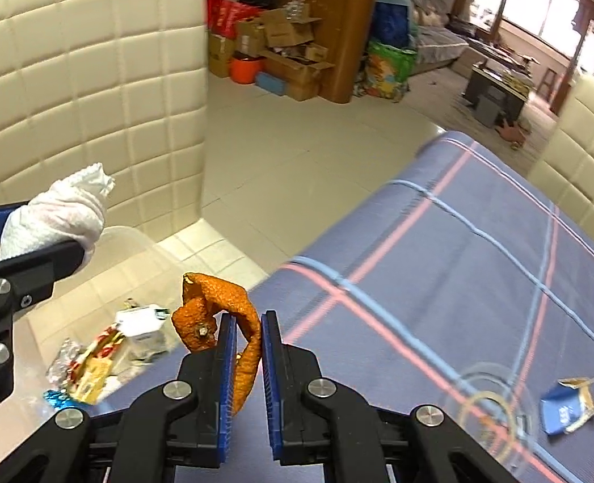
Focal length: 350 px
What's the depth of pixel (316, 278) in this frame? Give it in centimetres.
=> 25 cm.
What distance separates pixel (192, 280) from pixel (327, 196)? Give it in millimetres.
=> 1431 mm.
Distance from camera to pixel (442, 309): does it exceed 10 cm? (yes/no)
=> Yes.
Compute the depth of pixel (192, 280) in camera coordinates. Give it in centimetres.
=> 12 cm.
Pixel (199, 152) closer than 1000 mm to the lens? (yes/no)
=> Yes.
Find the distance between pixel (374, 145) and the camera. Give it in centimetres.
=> 192 cm.
